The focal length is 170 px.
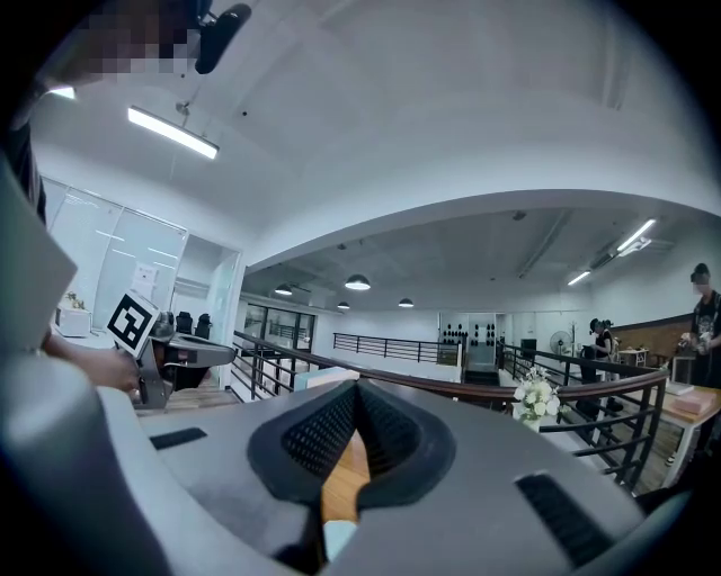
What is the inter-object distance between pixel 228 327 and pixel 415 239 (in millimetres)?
3986

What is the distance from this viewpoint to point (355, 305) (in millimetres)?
6633

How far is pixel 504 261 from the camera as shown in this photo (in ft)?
12.065

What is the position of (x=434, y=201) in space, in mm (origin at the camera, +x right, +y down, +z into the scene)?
(516, -632, 1033)

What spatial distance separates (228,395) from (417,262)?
5.090 m

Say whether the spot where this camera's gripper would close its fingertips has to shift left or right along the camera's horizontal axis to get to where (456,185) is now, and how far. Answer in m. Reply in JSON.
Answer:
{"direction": "right", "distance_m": 0.683}

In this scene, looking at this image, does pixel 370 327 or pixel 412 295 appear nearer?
pixel 412 295

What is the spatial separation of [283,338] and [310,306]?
5.735 feet

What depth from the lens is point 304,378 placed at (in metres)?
0.534

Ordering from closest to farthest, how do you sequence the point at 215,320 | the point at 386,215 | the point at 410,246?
the point at 386,215
the point at 215,320
the point at 410,246

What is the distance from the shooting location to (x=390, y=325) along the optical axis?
6.129m

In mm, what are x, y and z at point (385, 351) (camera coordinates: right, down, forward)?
(965, 2143, 6004)

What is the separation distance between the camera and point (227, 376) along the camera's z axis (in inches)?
84.84

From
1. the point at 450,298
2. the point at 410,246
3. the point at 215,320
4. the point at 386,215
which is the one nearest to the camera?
the point at 386,215

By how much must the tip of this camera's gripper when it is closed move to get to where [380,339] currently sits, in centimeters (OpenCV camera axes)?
(78.0, 166.7, 608.9)

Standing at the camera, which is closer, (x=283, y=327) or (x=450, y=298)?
(x=450, y=298)

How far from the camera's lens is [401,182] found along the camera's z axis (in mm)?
1228

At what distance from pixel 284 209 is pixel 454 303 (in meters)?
5.259

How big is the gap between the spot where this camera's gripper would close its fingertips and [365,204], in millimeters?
1528

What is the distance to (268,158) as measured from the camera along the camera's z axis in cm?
195.7

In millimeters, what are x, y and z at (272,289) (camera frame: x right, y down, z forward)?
(-2808, -117, 5101)

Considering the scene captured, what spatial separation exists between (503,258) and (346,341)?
6.138 metres

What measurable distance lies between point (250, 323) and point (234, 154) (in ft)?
15.646

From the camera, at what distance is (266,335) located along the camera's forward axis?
17.834ft

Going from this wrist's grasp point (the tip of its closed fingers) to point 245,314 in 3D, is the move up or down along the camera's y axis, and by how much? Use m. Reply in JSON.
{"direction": "down", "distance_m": 0.608}

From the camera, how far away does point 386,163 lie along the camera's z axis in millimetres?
1380

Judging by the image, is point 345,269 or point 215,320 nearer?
point 215,320
